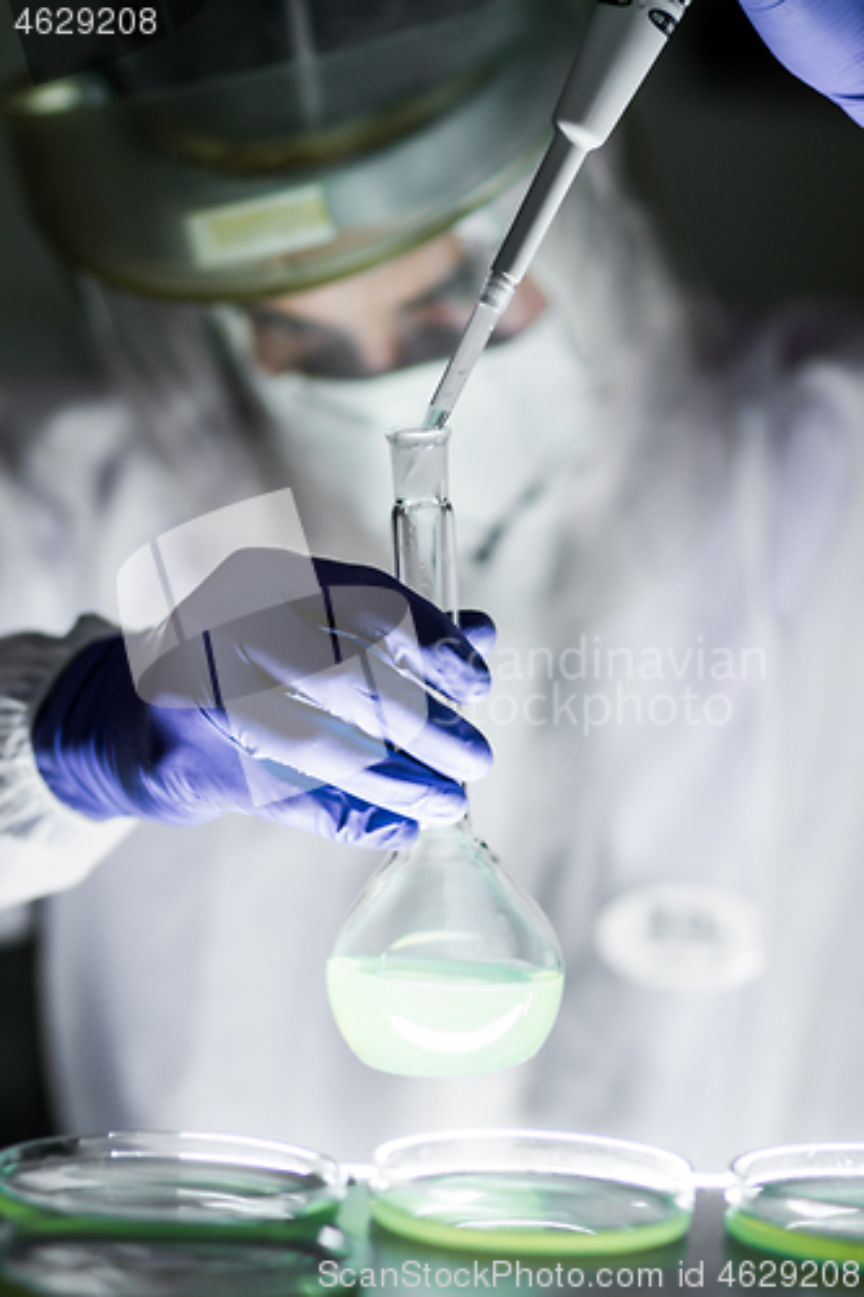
Query: Quick check: width of the blue nitrile glove @ column 273, row 706? Tell me briefly.
Result: I'd estimate 8.8 cm.
Query: Longest side of the petri dish @ column 530, row 1194 — how long? Tell me briefly.
Result: 9.5 cm or so.
Query: Estimate depth: the blue nitrile glove @ column 273, row 706. Tell me briefly.
Result: I'd estimate 56.5 cm.
